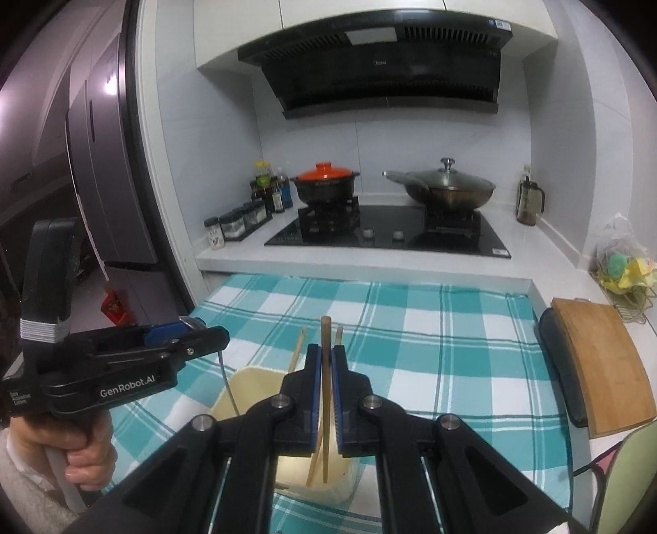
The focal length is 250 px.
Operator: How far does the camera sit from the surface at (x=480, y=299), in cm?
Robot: 50.9 centimetres.
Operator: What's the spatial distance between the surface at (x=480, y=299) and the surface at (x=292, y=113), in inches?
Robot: 39.1 inches.
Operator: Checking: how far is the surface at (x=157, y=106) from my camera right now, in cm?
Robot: 51.3 centimetres.
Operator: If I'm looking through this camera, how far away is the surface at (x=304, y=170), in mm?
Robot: 1104 millimetres.
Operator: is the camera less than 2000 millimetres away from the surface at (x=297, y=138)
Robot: Yes.
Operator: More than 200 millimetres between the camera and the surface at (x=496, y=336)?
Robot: Yes.
